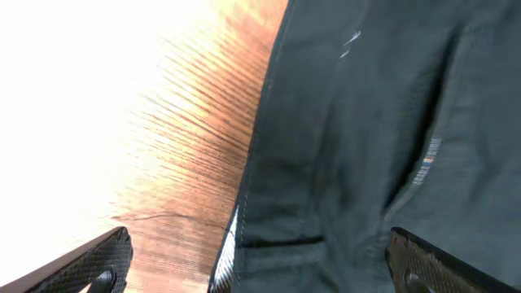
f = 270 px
For this frame, decide whether the end effector is aligned with the black garment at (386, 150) to within 45 millimetres.
Answer: No.
How far ahead of the fingertips, along the gripper's axis, is the black garment, in mm? Tell me briefly.
Answer: About 76 millimetres along the axis.
